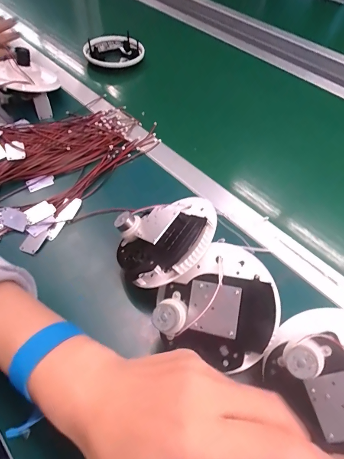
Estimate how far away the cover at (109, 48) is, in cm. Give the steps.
Edge pixels: (84, 57), (144, 47)
Actual size ≈ 13.6 cm
Apparent size = √((144 − 84)² + (57 − 47)²) = 61 px
Focal length ≈ 310 px
Distance from the camera = focal length × actual size ÷ apparent size = 310 × 13.6 ÷ 61 = 69.1 cm
